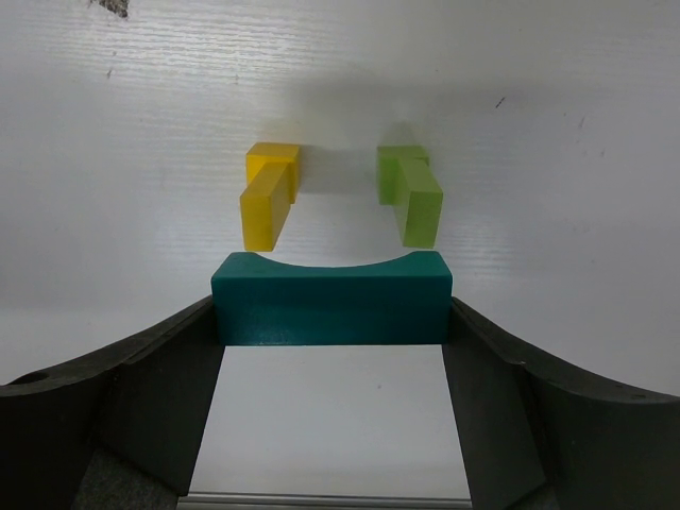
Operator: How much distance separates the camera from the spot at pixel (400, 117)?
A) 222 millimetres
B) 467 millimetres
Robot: A
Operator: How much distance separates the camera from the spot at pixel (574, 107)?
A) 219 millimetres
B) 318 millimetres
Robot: A
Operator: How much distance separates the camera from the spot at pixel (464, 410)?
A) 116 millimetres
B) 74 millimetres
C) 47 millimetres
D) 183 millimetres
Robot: A
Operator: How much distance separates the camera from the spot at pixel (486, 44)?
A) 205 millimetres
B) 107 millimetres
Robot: A
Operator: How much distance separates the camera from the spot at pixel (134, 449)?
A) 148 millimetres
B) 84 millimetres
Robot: B
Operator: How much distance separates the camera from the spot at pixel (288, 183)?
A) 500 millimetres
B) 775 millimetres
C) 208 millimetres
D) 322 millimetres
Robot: C
